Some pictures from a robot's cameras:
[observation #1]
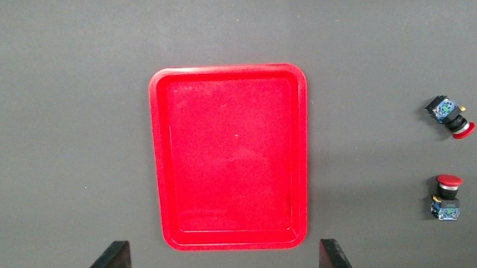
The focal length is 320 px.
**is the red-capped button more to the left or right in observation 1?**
Right

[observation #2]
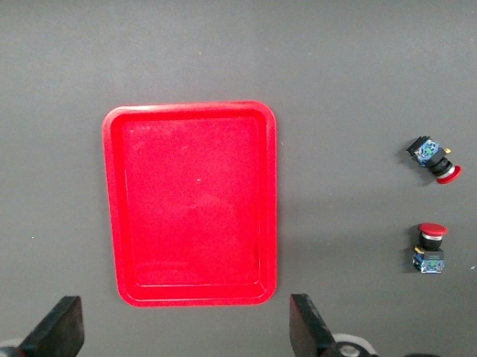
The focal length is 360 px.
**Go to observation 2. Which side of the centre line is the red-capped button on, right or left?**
Right

